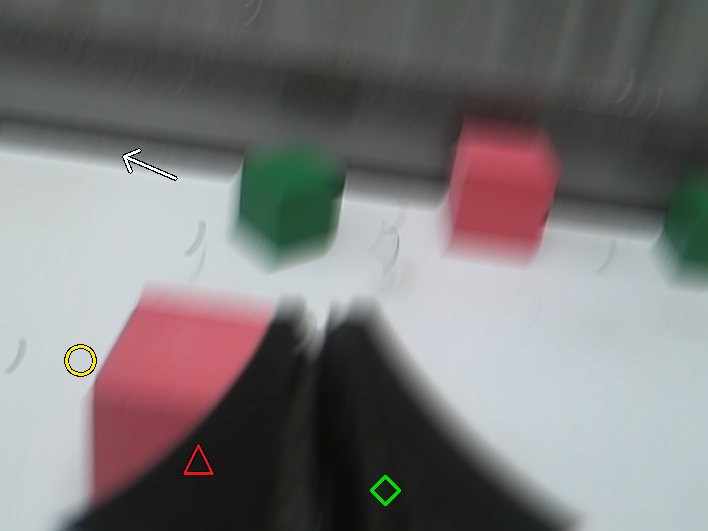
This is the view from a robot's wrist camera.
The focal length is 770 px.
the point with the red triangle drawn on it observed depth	3.0 in
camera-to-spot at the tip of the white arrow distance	22.6 in
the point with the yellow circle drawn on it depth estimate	15.0 in
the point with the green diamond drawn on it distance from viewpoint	3.0 in
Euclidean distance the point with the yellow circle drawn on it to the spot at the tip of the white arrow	9.3 in
